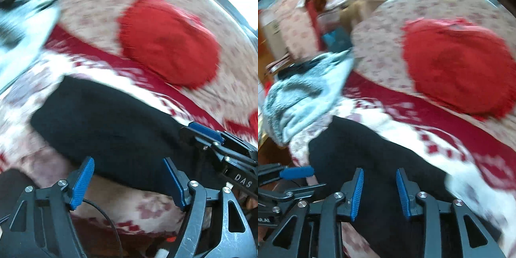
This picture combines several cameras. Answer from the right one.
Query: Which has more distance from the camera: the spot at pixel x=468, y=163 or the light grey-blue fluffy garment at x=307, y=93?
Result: The light grey-blue fluffy garment at x=307, y=93.
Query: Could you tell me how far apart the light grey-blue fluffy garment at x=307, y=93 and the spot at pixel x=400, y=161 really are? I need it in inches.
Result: 16.8 in.
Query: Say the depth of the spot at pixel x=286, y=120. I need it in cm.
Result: 35.5 cm.
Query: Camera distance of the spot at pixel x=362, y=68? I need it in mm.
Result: 561 mm.
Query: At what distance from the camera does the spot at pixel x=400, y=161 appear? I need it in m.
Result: 0.184 m.
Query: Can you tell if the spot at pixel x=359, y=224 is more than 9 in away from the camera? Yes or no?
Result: No.
